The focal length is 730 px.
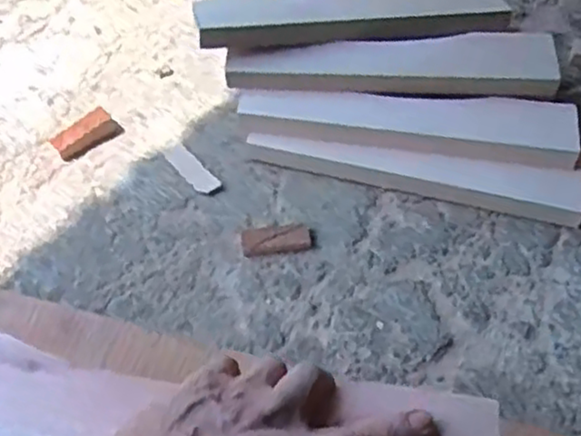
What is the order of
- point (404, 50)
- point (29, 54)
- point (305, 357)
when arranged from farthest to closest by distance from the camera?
point (29, 54)
point (404, 50)
point (305, 357)

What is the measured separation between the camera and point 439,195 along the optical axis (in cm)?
70.5

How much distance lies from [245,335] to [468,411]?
24.6 cm

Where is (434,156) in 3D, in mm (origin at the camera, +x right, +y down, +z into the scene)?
(143, -61, 721)

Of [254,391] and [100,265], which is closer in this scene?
[254,391]

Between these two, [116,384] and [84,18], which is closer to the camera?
[116,384]

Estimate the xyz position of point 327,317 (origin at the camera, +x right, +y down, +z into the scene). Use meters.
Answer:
(0.032, 0.086, 0.630)

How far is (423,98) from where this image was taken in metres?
0.742

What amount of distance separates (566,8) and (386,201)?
379 mm

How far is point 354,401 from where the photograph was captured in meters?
0.425

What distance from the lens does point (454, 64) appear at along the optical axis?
0.736m

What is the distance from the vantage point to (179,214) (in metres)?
0.700

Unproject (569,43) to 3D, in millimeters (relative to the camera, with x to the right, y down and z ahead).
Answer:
(314, -197, 818)

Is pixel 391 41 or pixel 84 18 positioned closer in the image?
pixel 391 41

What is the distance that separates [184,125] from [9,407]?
408 mm

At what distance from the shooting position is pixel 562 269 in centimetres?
65.3

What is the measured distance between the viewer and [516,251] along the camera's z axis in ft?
2.185

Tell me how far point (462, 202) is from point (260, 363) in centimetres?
34.0

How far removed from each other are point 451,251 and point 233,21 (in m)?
0.305

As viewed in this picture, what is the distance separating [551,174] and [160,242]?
37.5 centimetres

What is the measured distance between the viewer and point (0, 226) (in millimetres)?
700

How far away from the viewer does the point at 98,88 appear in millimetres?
811

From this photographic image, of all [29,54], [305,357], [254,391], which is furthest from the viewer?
[29,54]
